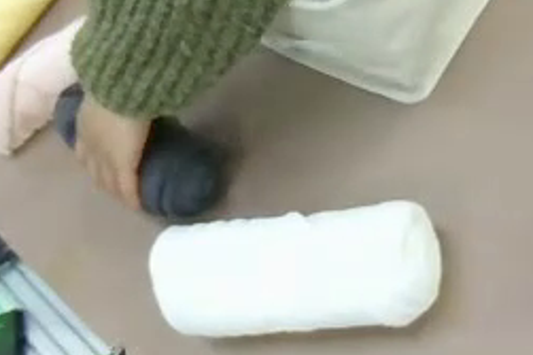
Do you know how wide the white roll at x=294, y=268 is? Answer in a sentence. The white roll at x=294, y=268 is roughly 86 millimeters across.
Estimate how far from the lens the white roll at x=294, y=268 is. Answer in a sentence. The distance between the lens and the white roll at x=294, y=268 is 523 millimeters.
